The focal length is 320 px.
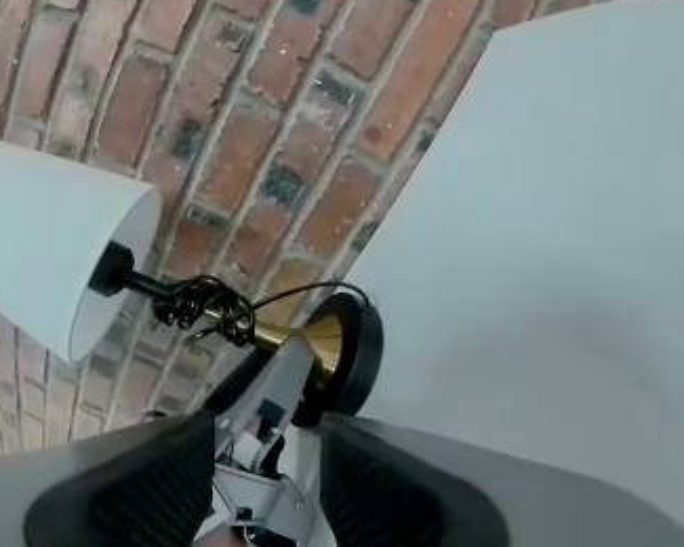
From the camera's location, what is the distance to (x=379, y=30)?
0.262m

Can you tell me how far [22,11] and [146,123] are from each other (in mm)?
199

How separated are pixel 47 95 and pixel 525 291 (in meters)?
0.445

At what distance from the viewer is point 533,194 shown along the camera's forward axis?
19.2cm

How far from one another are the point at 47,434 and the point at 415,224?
755mm

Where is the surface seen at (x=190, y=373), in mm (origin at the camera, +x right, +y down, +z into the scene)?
(-209, 146, 406)

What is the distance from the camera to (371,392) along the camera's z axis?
252 millimetres

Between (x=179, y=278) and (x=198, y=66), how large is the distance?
23.3 cm

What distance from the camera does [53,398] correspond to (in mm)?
387

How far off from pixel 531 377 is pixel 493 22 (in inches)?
13.30

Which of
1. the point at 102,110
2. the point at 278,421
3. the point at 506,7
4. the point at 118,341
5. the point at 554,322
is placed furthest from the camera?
the point at 118,341

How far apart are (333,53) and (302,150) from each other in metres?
0.098

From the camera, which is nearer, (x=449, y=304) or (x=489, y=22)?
(x=449, y=304)

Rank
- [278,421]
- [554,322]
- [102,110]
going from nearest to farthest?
1. [554,322]
2. [278,421]
3. [102,110]

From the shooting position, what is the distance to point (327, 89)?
278 mm

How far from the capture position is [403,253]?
29.5 centimetres

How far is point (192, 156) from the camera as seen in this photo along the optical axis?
10.96 inches

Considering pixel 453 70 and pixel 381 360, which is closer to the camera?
pixel 381 360

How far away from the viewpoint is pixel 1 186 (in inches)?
5.03

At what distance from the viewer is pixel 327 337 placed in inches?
10.83

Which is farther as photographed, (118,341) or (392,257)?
(118,341)

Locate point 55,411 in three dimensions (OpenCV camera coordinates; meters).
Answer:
(-0.497, 0.264, 0.401)

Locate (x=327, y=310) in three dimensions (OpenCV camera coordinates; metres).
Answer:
(-0.013, 0.035, 0.303)
